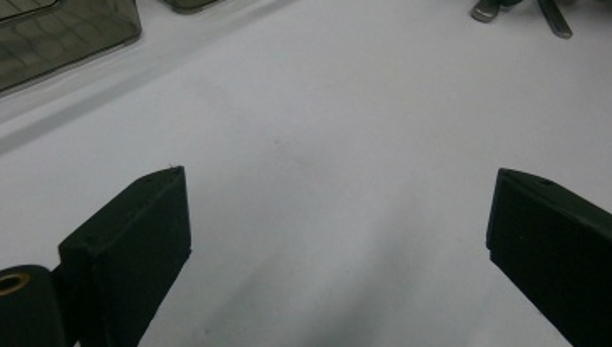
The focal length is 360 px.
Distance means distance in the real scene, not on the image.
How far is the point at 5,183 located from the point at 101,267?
110mm

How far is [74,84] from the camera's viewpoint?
17.0cm

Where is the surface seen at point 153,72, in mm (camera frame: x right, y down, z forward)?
(-78, -51, 183)

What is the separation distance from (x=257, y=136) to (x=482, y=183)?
0.108 m

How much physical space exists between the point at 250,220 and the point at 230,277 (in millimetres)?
24

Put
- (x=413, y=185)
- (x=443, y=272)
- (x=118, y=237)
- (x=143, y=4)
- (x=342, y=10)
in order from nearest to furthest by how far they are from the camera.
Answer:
1. (x=118, y=237)
2. (x=443, y=272)
3. (x=413, y=185)
4. (x=143, y=4)
5. (x=342, y=10)

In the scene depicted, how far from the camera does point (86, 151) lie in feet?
0.490

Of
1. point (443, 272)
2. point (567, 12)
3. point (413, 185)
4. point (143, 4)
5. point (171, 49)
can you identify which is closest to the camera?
point (443, 272)

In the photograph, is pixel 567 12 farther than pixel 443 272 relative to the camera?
Yes

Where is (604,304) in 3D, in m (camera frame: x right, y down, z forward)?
(0.052, 0.023, 0.064)

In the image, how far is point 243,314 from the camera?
12.1cm

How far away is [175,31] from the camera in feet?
0.674

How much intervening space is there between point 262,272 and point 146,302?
2.37 inches

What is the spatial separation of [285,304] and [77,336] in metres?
0.072

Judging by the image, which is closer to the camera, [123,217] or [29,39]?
[123,217]

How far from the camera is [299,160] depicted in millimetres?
163

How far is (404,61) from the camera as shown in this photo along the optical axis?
22.1cm

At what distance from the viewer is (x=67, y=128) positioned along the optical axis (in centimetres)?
15.5

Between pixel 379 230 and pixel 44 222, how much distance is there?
0.410 ft

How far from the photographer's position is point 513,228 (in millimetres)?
84

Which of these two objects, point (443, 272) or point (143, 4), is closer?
point (443, 272)

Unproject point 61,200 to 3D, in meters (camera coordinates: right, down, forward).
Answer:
(-0.092, 0.010, 0.135)

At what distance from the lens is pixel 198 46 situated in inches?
7.90
